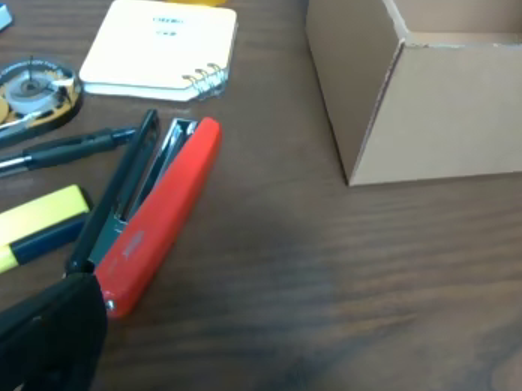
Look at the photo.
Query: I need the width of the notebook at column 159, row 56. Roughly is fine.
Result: My estimate is 8 centimetres.
